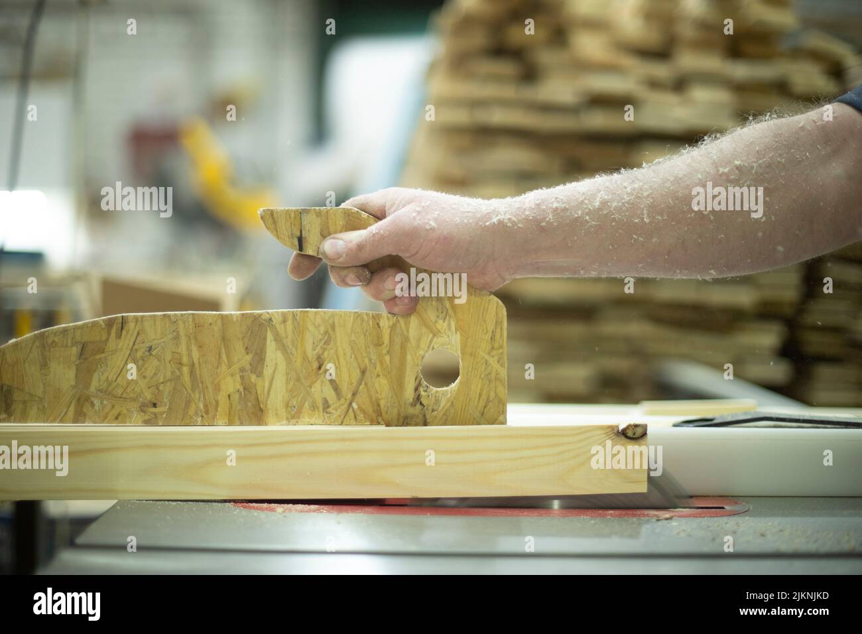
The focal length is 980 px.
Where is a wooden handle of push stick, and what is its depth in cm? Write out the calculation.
Position in the image: (427, 323)
Endpoints: (261, 209), (504, 395)
Size in pixels = √((504 - 261)² + (395 - 209)²) = 306 px
True size ≈ 22.0 cm
Depth = focal length · true size / size in pixels = 980 · 22.0 / 306 = 70.5 cm
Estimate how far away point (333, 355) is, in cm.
69.8
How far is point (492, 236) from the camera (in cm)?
68.6
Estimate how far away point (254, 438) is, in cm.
66.1
